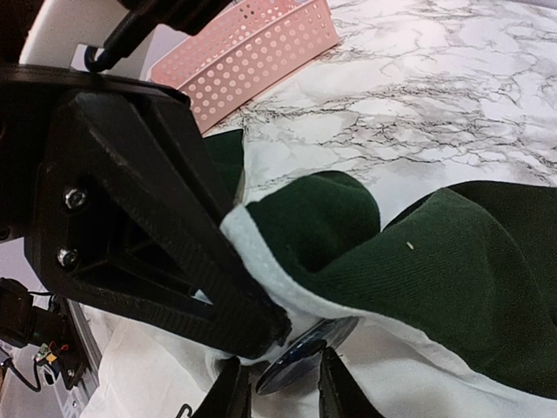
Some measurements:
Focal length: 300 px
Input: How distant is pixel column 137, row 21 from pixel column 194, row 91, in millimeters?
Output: about 308 millimeters
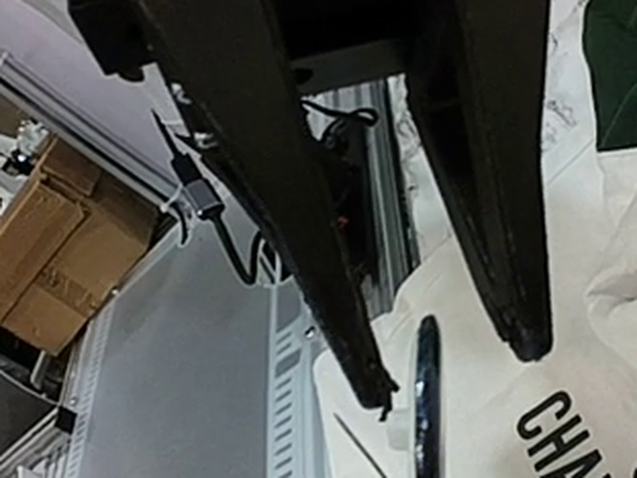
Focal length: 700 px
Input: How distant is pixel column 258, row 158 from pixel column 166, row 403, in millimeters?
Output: about 575 millimeters
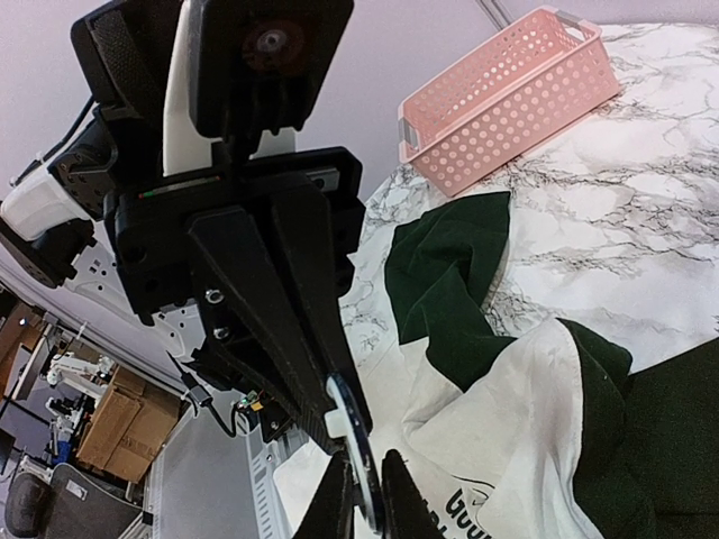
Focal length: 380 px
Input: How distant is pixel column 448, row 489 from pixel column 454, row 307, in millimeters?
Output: about 148 millimeters
